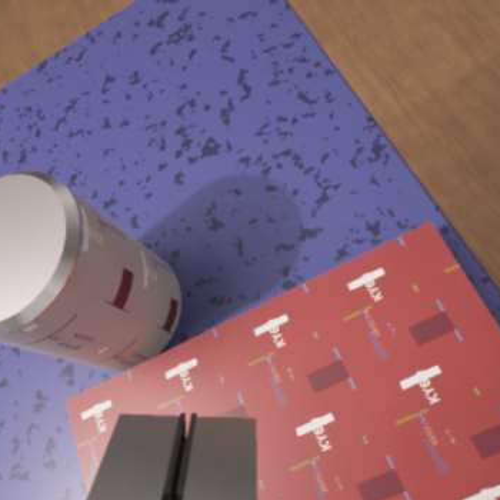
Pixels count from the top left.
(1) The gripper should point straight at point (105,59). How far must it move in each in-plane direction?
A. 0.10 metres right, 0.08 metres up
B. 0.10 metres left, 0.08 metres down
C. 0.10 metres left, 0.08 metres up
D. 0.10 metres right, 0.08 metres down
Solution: C. 0.10 metres left, 0.08 metres up
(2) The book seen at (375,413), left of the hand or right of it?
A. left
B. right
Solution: B. right
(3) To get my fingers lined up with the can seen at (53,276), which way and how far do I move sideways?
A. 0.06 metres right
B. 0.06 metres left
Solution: B. 0.06 metres left
